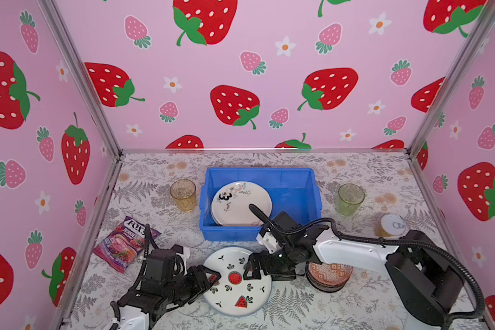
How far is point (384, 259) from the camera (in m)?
0.517
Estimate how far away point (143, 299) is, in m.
0.628
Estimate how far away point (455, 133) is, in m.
1.033
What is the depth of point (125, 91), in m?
1.069
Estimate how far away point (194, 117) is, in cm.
116.6
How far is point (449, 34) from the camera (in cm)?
92.3
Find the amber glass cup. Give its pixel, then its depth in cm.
(184, 196), 97.7 cm
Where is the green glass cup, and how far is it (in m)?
(347, 204), 0.986 m
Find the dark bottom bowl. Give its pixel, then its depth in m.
(323, 287), 0.816 m
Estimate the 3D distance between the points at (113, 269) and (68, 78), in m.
0.599
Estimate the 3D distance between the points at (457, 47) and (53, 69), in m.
1.210
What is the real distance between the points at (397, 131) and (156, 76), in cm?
92.0
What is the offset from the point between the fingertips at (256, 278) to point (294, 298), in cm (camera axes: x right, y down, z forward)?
10.6, 5.8, 0.1
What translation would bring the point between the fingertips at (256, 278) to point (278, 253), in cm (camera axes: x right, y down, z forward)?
5.2, -8.9, -8.4
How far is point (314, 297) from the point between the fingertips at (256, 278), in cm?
17.3
